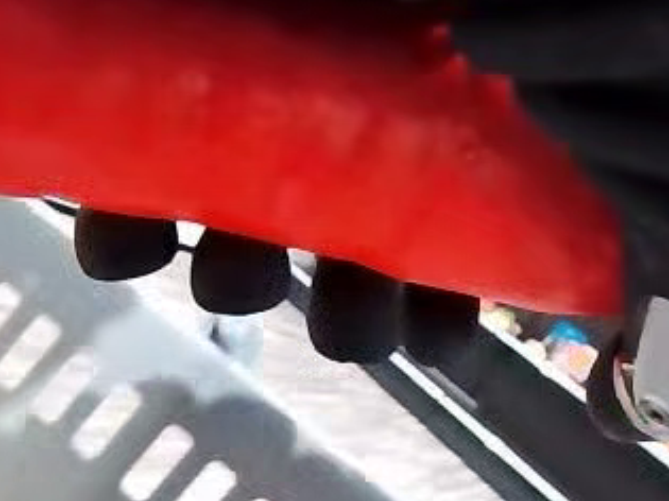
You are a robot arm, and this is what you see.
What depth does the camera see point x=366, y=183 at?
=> Approximately 86 mm
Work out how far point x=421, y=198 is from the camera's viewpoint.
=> Approximately 86 mm
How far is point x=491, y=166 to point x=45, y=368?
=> Approximately 148 mm
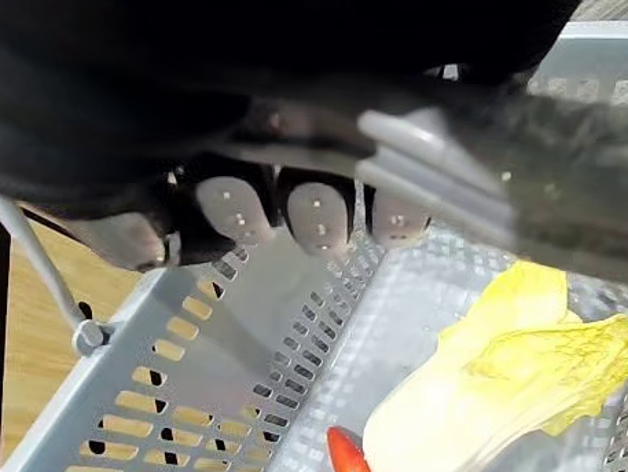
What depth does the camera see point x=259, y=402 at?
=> Approximately 281 mm
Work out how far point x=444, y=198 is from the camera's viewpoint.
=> Approximately 64 mm
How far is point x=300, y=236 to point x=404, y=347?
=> Approximately 252 mm
